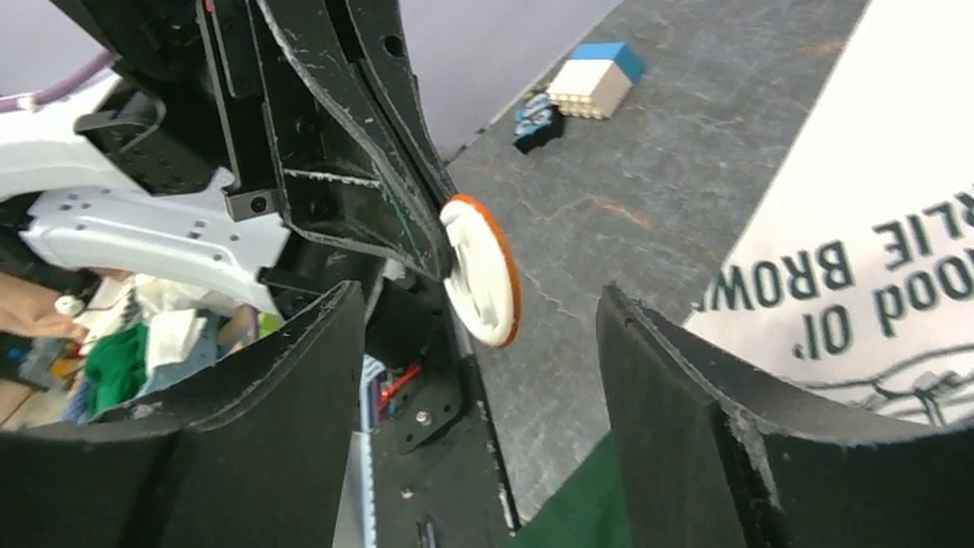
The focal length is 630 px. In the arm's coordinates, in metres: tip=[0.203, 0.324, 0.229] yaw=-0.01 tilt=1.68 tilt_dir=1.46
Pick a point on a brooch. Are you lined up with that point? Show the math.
Brooch: at (477, 268)
Going straight down, the gripper lands at: (508, 314)
Offset right in the image: about -0.006 m
Offset up in the image: about 0.016 m
Image right, in the arm's axes = (cos(yaw), sin(yaw)) = (cos(-0.01), sin(-0.01)) = (1.000, -0.010)
Image up, in the arm's axes = (-sin(yaw), cos(yaw)) = (0.010, 1.000)
Move = offset right * image right + offset up * image up = -0.006 * (1.000, -0.010) + 0.016 * (0.010, 1.000) = (-0.006, 0.016) m
New position = tip + move = (0.203, 0.324) + (-0.006, 0.016) = (0.197, 0.340) m
Distance to move = sqrt((-0.006)^2 + 0.016^2) = 0.017 m
Lined up (within 0.02 m)? 0.017 < 0.02, so yes
